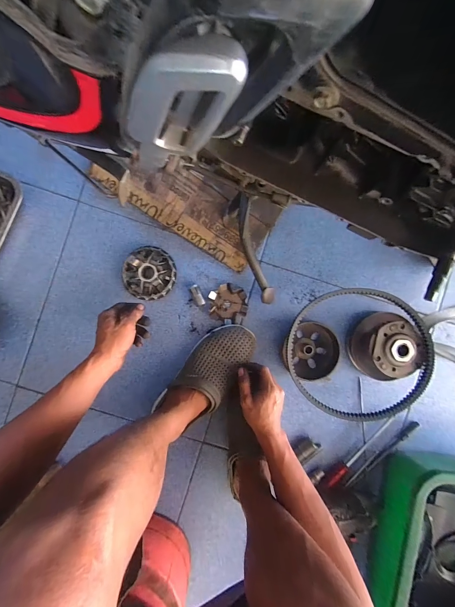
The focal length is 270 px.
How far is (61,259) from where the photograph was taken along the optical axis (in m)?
0.57

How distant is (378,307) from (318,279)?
140mm

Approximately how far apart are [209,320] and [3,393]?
451mm

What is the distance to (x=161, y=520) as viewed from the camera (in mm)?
566

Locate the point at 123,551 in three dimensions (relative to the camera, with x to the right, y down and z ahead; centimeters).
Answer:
(-6.8, 16.2, 17.8)

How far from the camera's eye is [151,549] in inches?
19.65

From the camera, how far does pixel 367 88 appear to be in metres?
0.18

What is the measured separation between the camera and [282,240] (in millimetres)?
583

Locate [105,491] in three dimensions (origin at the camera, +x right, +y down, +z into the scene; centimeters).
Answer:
(-8.4, 13.0, 18.7)

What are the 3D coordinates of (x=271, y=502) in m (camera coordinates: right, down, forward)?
(0.065, 0.294, 0.402)

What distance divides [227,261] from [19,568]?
500 mm

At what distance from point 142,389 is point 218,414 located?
0.17m

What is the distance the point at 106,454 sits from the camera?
0.24 meters

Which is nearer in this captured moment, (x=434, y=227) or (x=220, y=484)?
(x=434, y=227)

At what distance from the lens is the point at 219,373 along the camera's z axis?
20.20 inches

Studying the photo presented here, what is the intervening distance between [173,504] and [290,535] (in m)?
0.36

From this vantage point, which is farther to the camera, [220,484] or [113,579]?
[220,484]

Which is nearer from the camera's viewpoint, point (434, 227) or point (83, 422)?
point (434, 227)

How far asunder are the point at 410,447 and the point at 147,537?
554mm

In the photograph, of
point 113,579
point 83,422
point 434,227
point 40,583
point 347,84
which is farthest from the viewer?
point 83,422

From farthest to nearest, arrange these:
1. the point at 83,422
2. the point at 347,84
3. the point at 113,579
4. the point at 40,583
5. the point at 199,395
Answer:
1. the point at 83,422
2. the point at 199,395
3. the point at 347,84
4. the point at 113,579
5. the point at 40,583

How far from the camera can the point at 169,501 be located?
583mm

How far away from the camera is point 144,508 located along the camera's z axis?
23.5 cm
